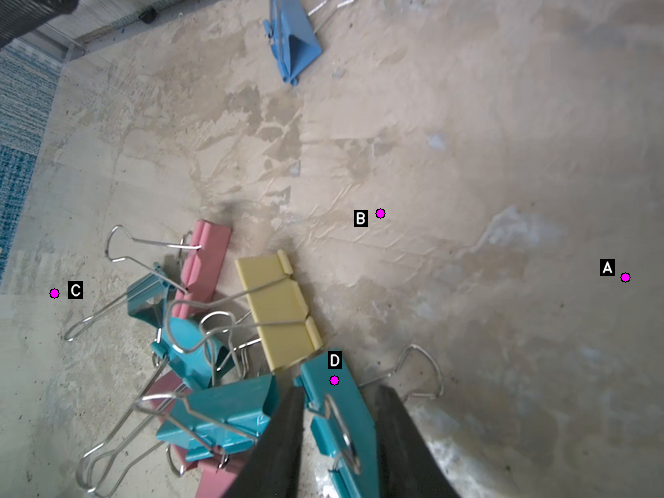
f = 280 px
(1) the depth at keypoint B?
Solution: 13cm, roughly.
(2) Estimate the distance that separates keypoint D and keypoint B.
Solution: approx 7cm
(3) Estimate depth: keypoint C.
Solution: I'd say 31cm.
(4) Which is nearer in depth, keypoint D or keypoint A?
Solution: Looks like keypoint A.
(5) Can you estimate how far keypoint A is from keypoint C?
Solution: Just about 45cm.
